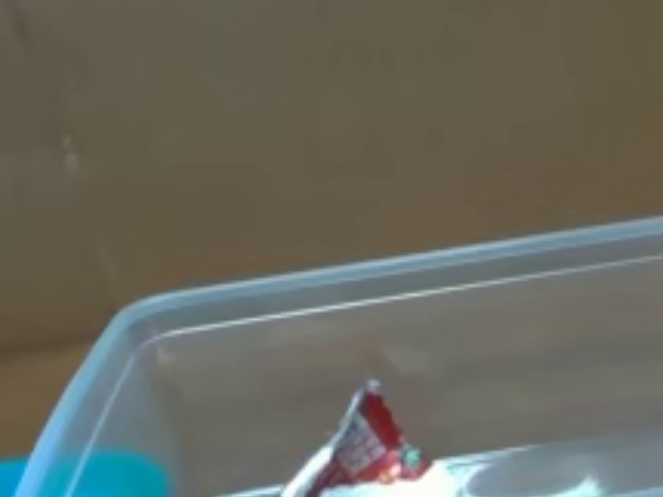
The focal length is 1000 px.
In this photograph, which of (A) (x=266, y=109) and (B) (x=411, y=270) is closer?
(B) (x=411, y=270)

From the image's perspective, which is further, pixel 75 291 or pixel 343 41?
pixel 75 291

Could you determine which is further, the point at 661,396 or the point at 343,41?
the point at 343,41

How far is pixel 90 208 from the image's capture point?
620mm

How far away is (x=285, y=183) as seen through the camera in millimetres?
610

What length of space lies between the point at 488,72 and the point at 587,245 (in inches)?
7.77

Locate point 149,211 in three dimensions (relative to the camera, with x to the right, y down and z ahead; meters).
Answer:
(-0.106, -0.021, 0.619)

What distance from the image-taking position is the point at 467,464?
1.437ft

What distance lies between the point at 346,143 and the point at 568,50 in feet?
0.460

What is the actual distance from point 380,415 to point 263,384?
0.065 m

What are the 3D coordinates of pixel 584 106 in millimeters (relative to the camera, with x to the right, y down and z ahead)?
(151, -84, 586)

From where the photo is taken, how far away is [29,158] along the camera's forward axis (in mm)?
609

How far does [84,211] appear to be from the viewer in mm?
621

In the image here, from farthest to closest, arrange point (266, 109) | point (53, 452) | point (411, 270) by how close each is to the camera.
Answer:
point (266, 109), point (411, 270), point (53, 452)

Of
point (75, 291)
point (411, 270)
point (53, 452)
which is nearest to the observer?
point (53, 452)

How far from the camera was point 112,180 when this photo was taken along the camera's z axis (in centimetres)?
61.3

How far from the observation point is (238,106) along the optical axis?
1.945ft

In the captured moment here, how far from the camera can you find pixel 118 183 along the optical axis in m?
0.613

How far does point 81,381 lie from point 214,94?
263 mm

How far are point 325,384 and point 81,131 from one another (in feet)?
0.827

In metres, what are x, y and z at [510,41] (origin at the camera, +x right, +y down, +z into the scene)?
(0.104, -0.118, 0.573)

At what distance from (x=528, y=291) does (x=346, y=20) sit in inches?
8.86

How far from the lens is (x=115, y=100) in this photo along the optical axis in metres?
0.595
